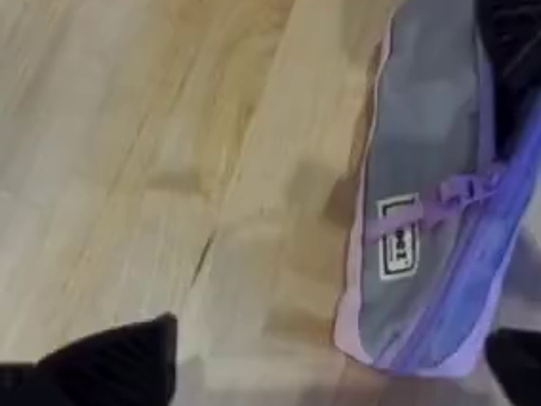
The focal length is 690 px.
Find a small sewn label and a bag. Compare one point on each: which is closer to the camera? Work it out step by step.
Small sewn label: pixel (400, 243), depth ≈ 31.6 cm
Bag: pixel (446, 189), depth ≈ 28.5 cm
Depths: 28.5 < 31.6
Closer to the camera: bag
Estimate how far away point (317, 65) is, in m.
0.414
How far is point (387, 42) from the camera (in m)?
0.384
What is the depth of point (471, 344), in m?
0.336
